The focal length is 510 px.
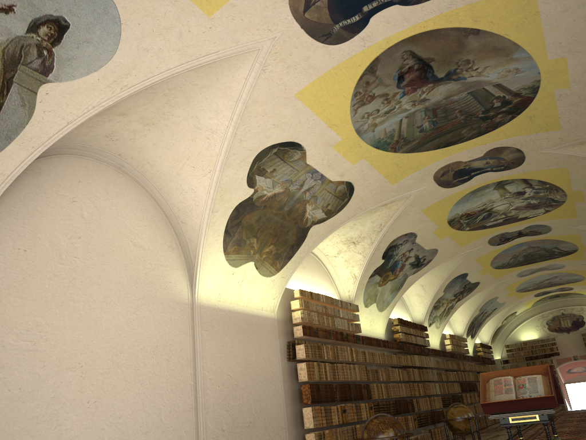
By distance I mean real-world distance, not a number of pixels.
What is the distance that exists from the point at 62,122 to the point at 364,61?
5.24m

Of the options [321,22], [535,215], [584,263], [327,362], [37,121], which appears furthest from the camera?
[584,263]

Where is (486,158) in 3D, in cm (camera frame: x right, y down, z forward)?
(521, -193, 1365)

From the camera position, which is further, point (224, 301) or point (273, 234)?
point (273, 234)

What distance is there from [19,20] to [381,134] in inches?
298

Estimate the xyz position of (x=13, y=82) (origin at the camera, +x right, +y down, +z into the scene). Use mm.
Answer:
(-3712, -1962, 6737)

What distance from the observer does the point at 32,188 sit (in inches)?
322

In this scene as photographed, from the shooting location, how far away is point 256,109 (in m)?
9.43

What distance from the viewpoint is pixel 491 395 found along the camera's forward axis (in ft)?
30.6

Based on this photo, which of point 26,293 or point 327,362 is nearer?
point 26,293

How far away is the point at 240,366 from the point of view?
37.6 feet

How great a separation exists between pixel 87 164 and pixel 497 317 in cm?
3295

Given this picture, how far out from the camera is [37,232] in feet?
26.4

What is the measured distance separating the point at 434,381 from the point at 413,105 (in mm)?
15579

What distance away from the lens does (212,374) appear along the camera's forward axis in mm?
10587

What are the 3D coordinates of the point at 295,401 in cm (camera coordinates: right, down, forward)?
(7, 446, 1324)

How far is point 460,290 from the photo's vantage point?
25186 millimetres

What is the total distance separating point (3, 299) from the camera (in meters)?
7.28

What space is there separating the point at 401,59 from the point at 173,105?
4235 mm

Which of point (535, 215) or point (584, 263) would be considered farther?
point (584, 263)

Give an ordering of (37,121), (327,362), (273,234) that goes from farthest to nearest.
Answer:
(327,362) → (273,234) → (37,121)

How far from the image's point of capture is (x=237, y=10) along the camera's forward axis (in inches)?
297

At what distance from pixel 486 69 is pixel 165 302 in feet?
25.4
